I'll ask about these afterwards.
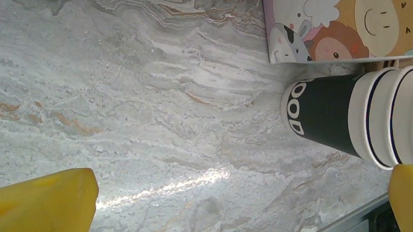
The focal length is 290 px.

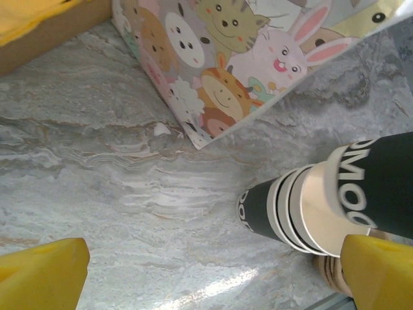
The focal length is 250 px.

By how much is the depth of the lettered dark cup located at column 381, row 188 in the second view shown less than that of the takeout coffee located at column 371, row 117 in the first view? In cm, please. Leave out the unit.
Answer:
7.1
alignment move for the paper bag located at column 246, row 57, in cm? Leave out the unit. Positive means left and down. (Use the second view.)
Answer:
[-2.4, -5.7]
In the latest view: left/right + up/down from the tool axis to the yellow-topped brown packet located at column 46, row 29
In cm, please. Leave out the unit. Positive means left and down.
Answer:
[+17.6, -7.8]
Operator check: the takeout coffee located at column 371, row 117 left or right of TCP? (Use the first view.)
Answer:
right
